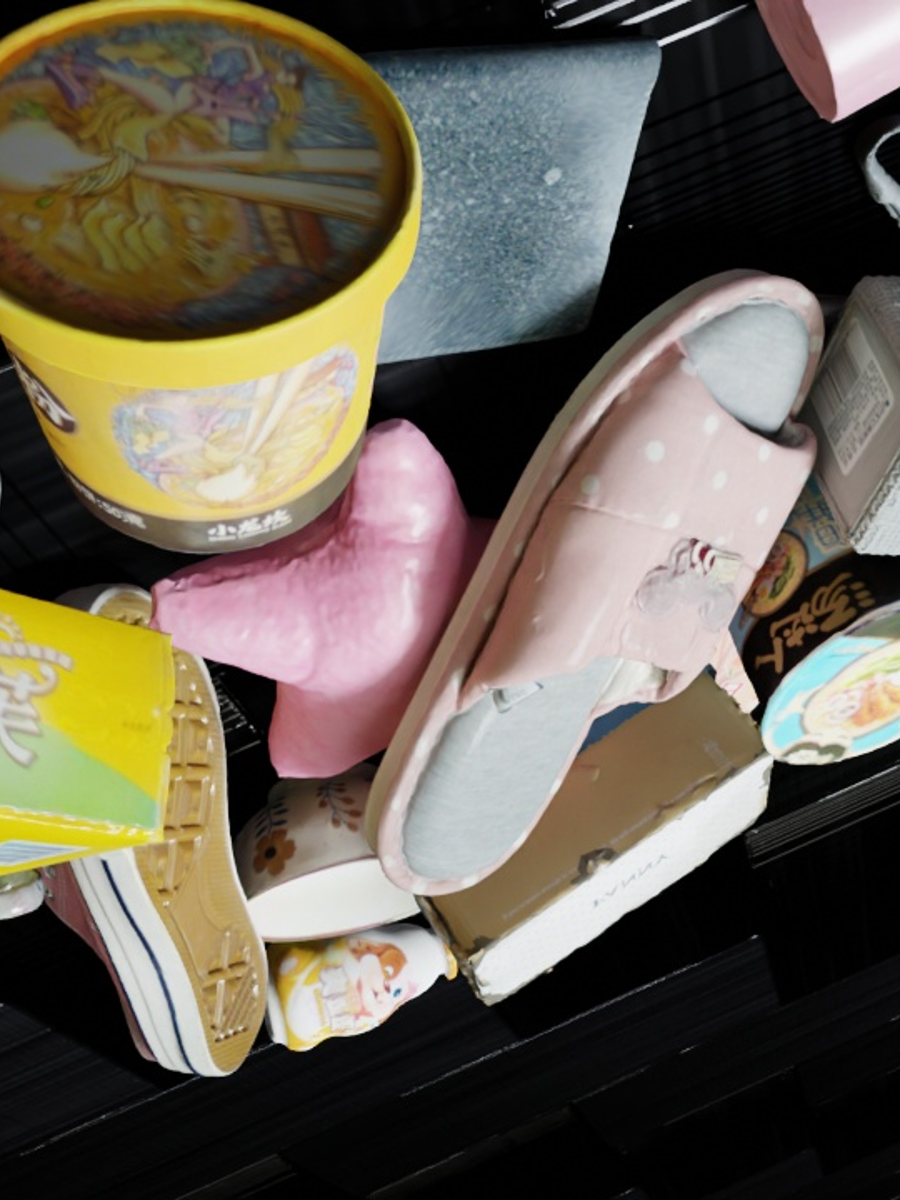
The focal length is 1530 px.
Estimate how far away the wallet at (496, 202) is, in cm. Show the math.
Opposite edges: (509, 47), (509, 346)
Real size parallel to the image plane ≈ 9.6 cm
Apparent size = 346 - 47 = 299 px
Distance = focal length × real size / apparent size = 1530 × 9.6 / 299 = 49.1 cm
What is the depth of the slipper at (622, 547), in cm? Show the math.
Opposite edges: (753, 271), (453, 894)
Real size parallel to the image plane ≈ 25.8 cm
Apparent size = √((753 - 453)² + (894 - 271)²) = 691 px
Distance = focal length × real size / apparent size = 1530 × 25.8 / 691 = 57.1 cm
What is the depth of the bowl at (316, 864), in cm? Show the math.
Opposite edges: (256, 935), (414, 896)
Real size parallel to the image plane ≈ 7.7 cm
Apparent size = √((414 - 256)² + (935 - 896)²) = 163 px
Distance = focal length × real size / apparent size = 1530 × 7.7 / 163 = 72.3 cm
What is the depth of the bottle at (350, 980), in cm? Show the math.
Opposite edges: (266, 1002), (457, 967)
Real size parallel to the image plane ≈ 11.0 cm
Apparent size = √((457 - 266)² + (1002 - 967)²) = 194 px
Distance = focal length × real size / apparent size = 1530 × 11.0 / 194 = 86.8 cm
